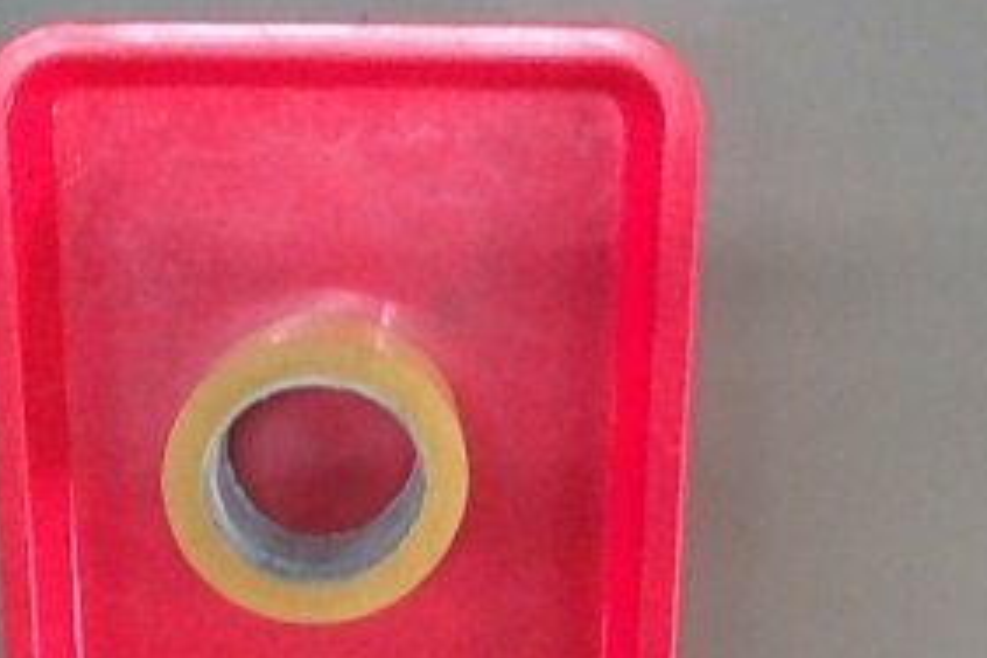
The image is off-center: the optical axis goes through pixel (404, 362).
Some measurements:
Q1. What would the coordinates of the tape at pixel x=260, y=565 be in the camera's reference frame (x right, y down, z forward), in cm?
A1. (-5.4, 7.7, 51.4)

